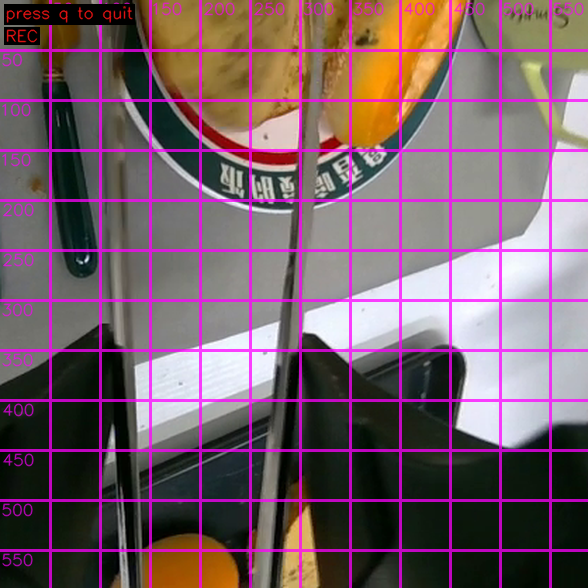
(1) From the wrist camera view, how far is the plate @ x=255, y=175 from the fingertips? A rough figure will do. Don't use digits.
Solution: Thirteen centimetres
